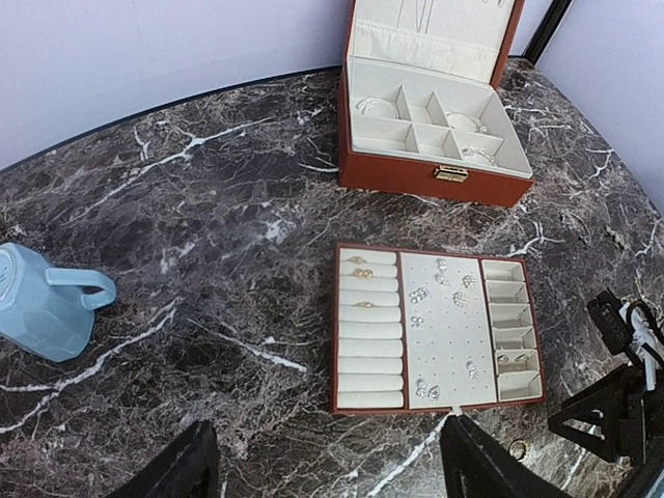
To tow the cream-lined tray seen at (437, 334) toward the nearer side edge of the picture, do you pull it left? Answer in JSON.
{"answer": "no"}
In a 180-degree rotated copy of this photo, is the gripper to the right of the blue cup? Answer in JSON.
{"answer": "no"}
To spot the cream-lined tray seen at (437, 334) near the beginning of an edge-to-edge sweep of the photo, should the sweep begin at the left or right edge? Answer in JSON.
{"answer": "right"}
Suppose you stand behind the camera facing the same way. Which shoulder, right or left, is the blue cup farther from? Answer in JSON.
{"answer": "right"}
